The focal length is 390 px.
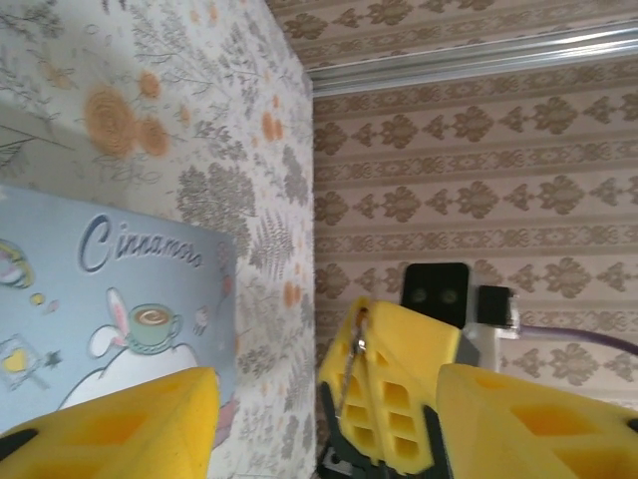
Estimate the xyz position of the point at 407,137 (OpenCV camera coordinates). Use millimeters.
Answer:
(161, -196, 738)

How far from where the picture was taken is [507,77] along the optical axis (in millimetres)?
701

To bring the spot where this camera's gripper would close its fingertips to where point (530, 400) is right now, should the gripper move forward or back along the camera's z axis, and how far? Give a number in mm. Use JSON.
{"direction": "back", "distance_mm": 22}

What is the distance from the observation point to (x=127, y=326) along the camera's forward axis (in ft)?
0.529

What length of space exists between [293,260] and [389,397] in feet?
1.541

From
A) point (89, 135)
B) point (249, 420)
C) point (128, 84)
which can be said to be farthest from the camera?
point (249, 420)

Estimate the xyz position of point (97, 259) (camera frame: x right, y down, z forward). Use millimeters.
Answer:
(-86, 8, 147)

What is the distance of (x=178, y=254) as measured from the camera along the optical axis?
0.197 meters

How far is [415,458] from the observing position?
139 millimetres

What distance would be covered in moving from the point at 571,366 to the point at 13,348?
0.741m

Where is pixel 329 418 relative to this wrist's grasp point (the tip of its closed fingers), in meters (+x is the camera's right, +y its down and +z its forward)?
(0.001, 0.038, 0.064)

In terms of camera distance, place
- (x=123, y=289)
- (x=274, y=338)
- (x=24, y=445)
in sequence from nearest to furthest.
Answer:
(x=24, y=445) < (x=123, y=289) < (x=274, y=338)

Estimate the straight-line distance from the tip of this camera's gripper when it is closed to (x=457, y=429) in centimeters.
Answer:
3.0

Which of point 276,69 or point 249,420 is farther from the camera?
point 276,69

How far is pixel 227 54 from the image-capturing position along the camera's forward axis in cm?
41.8

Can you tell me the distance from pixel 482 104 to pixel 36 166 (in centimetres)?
70.6

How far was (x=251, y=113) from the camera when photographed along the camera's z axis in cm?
47.3

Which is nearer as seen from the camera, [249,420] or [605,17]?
[249,420]

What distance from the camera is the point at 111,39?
25.7 cm

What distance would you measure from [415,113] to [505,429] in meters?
0.743

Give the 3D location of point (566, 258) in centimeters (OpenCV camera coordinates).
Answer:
(41.1, 3.2, 64.8)

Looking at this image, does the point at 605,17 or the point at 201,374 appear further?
the point at 605,17

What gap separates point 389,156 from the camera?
744 millimetres

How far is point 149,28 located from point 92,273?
9.23 inches

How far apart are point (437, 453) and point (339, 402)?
0.128 ft

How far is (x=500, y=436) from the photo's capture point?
0.065m

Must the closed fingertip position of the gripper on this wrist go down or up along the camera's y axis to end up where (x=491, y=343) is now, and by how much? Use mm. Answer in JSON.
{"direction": "down", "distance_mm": 21}
